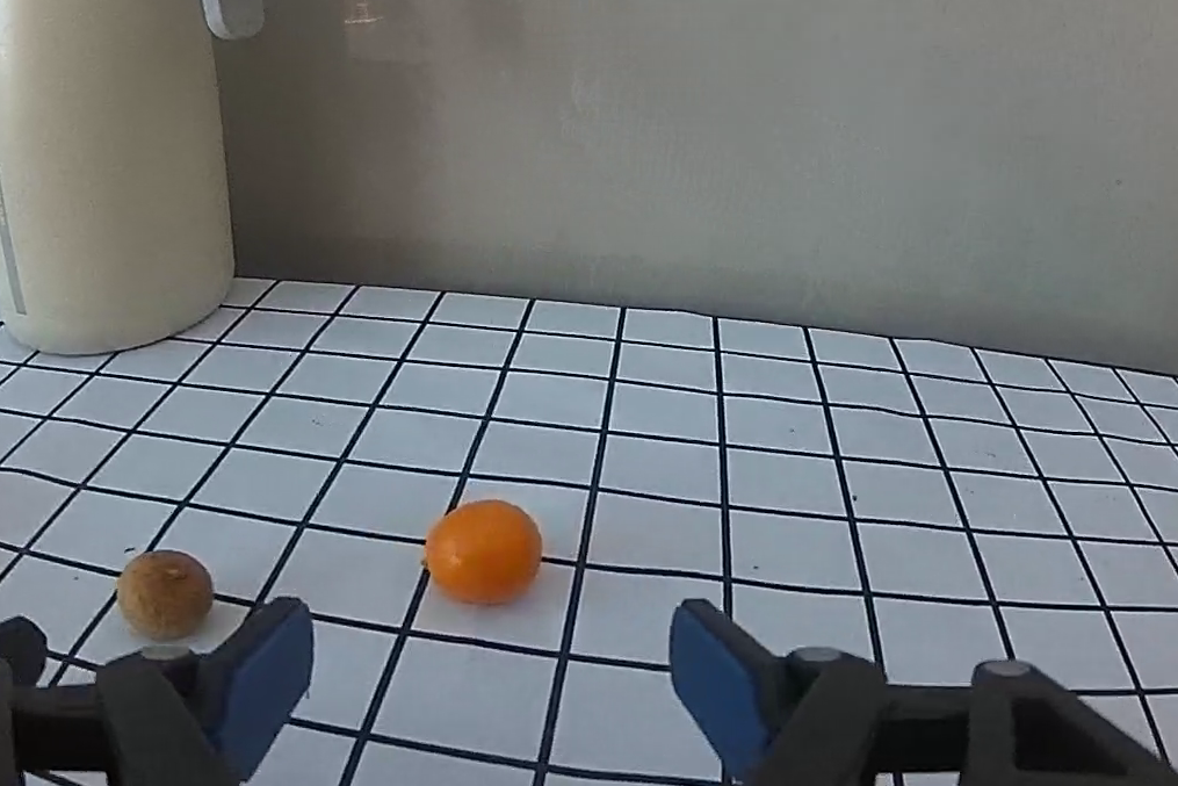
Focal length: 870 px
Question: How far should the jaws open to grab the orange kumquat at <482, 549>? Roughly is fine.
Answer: 35 millimeters

